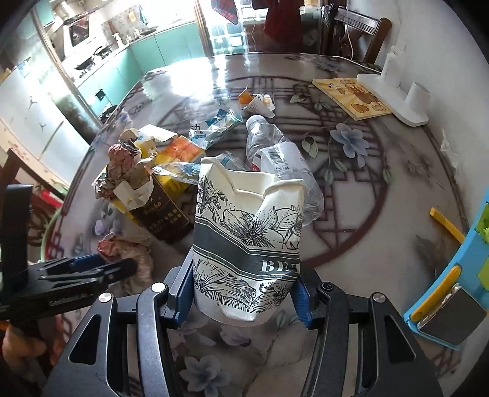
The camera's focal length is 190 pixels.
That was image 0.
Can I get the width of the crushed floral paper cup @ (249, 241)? Approx. 5.3 cm.
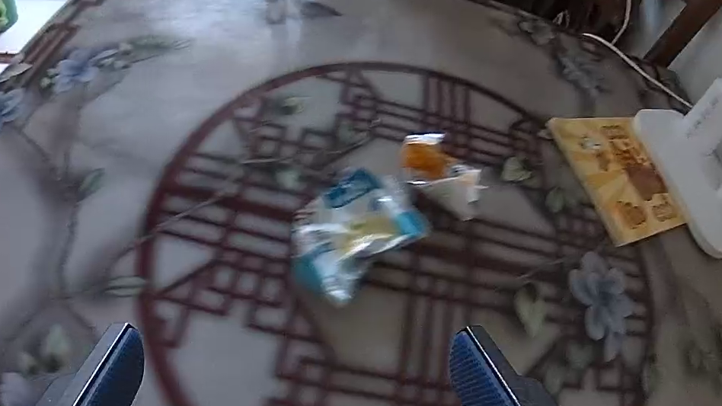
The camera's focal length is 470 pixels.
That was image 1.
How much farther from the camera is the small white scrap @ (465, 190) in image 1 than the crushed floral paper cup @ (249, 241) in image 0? 24.1 cm.
